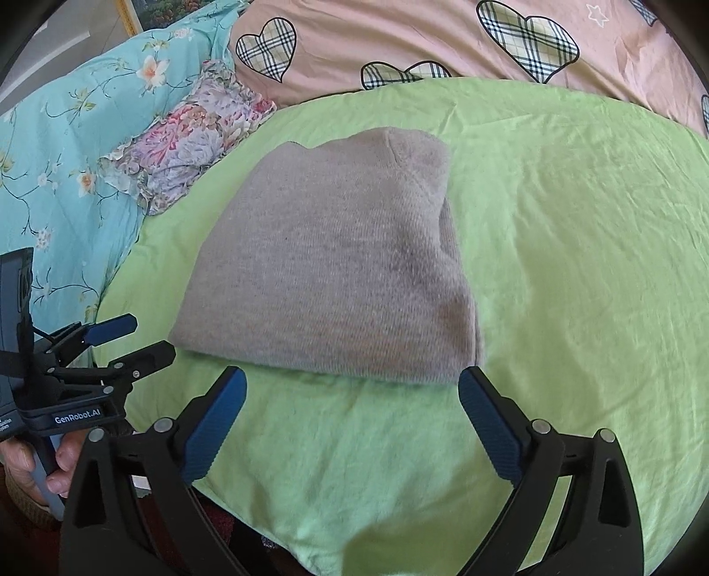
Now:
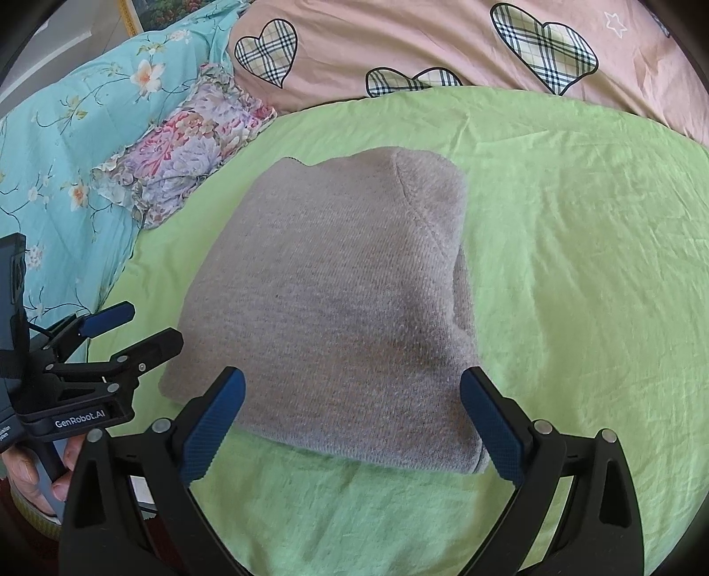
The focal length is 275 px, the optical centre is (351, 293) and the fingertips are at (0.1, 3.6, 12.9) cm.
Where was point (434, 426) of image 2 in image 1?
[429, 337]
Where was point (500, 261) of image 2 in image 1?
[483, 218]
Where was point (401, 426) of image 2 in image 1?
[399, 339]
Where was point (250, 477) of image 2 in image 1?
[254, 415]
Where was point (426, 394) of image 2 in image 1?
[420, 312]
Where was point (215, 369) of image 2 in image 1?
[225, 311]
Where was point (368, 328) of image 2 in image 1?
[367, 257]
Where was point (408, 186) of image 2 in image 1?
[399, 155]
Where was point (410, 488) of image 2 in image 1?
[412, 409]
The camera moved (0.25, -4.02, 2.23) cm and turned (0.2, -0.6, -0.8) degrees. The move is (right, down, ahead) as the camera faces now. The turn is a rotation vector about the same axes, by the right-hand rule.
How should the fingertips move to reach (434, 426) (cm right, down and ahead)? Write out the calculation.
Same point in image 1: (429, 337)
Lens distortion: too large to triangulate
Estimated depth ≈ 11.8 cm
Right of the camera ≈ 4.0 cm
Down from the camera ≈ 6.4 cm
Offset = (right, down, depth) - fingertips = (4.0, 6.4, 11.8) - (0.1, 3.6, 12.9) = (3.9, 2.8, -1.1) cm
If I closed now, would that point be between the fingertips? no
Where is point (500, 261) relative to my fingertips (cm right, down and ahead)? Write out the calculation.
Same point in image 1: (483, 218)
Lens distortion: too large to triangulate
Estimated depth ≈ 20.3 cm
Right of the camera ≈ 12.4 cm
Down from the camera ≈ -2.7 cm
Offset = (right, down, depth) - fingertips = (12.4, -2.7, 20.3) - (0.1, 3.6, 12.9) = (12.3, -6.3, 7.4) cm
If I closed now, would that point be between the fingertips? no
